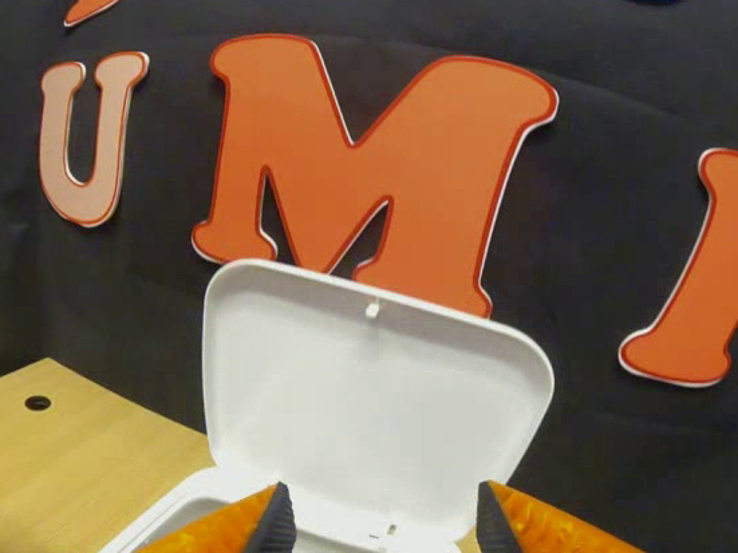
The spot at pixel (63, 113) or the spot at pixel (539, 520), farther from camera?

The spot at pixel (63, 113)

Let me know the depth of the spot at pixel (433, 328).

17.0 centimetres

Guess how far the spot at pixel (671, 443) is from the lens.

37.2 centimetres

Between the spot at pixel (99, 62) and the spot at pixel (560, 331), what's the distance?

66.7 centimetres

How far does the camera sit from the spot at pixel (202, 157)?

41.9 centimetres

